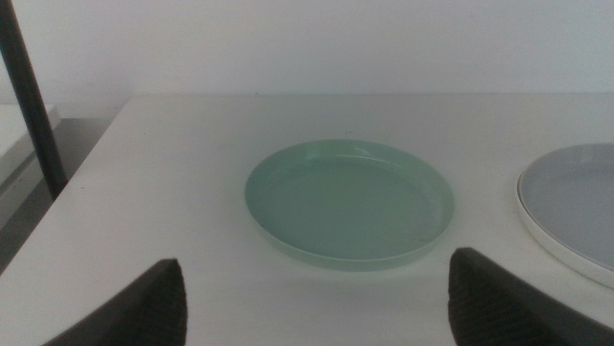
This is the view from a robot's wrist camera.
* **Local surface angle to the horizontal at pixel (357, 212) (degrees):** 0
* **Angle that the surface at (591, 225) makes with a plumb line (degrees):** 90
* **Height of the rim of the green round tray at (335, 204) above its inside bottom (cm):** 1.5
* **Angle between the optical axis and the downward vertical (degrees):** 59
